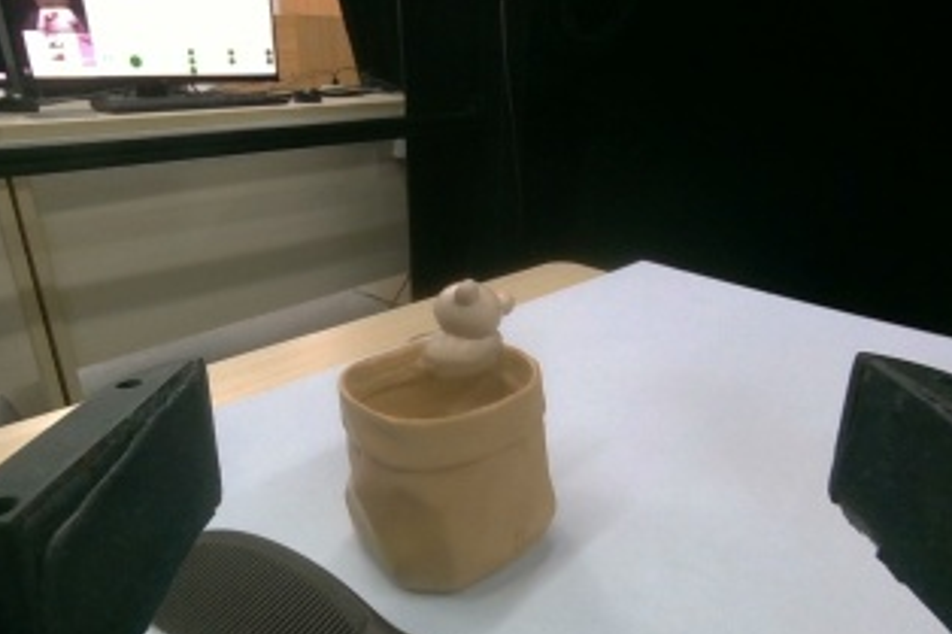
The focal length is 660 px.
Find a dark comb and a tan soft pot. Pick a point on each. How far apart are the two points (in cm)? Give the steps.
Dark comb: pixel (259, 611), depth ~ 23.3 cm
Tan soft pot: pixel (450, 499), depth ~ 22.9 cm
Gap across the image ~ 7.9 cm
Depth gap = 23.3 - 22.9 = 0.4 cm
Distance = sqrt(gap across the image**2 + depth gap**2) = sqrt(7.9**2 + 0.4**2) = 7.9 cm
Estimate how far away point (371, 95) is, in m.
1.915
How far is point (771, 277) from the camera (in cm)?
111.9
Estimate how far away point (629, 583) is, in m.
0.256
